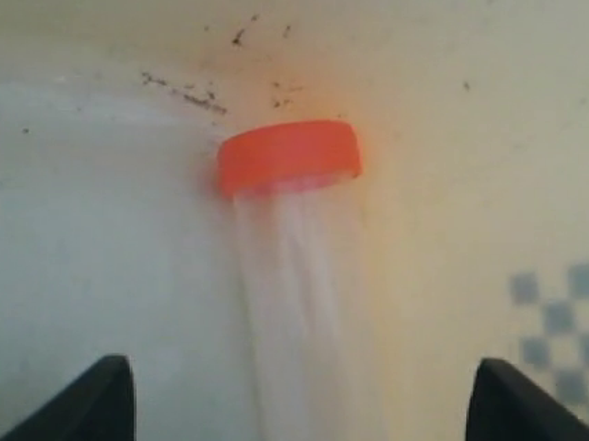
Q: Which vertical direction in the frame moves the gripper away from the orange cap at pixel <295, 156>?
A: down
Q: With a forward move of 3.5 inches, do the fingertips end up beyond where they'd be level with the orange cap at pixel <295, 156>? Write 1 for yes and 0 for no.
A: 1
